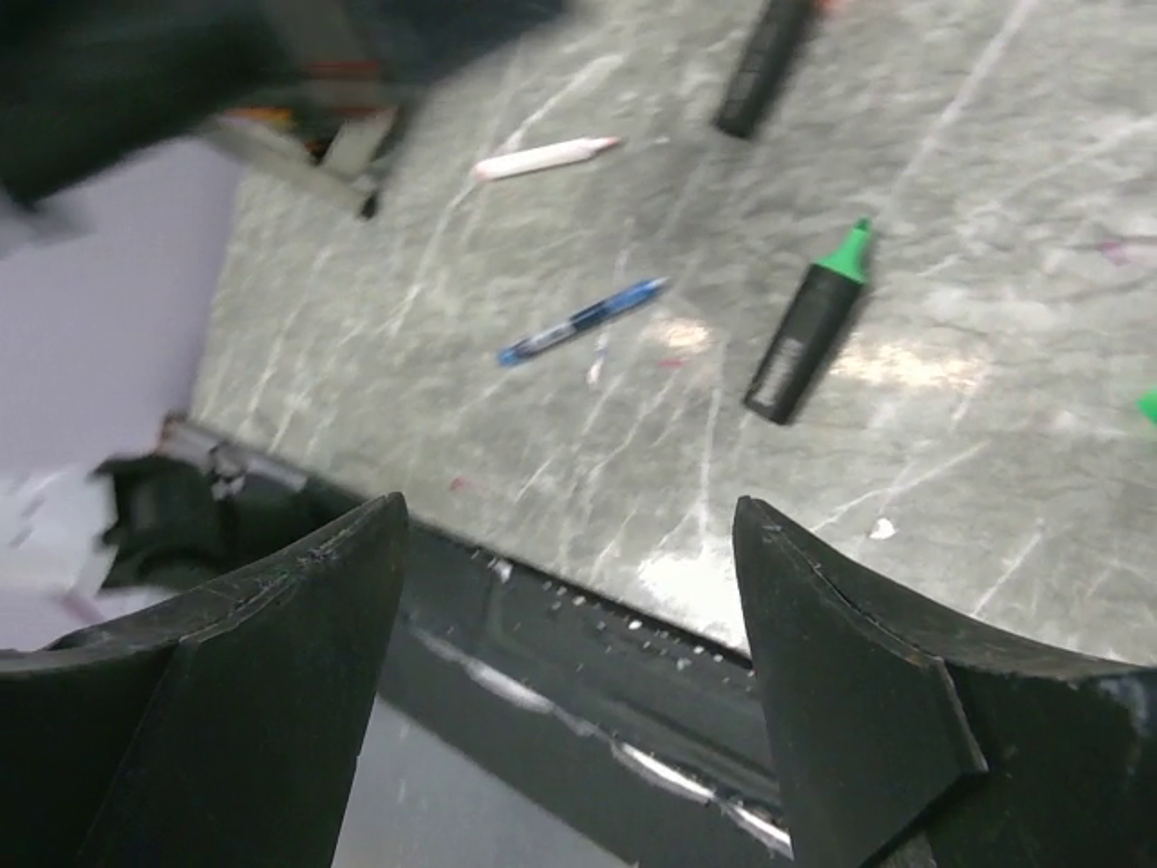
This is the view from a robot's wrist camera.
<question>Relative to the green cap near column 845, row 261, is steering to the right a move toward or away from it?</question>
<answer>toward</answer>
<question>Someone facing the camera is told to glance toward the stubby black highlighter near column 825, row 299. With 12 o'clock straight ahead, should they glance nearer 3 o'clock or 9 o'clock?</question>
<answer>9 o'clock</answer>
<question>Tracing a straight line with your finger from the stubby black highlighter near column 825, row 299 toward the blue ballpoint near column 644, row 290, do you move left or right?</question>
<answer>left</answer>
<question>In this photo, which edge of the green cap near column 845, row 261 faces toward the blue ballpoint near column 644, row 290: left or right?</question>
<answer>left</answer>
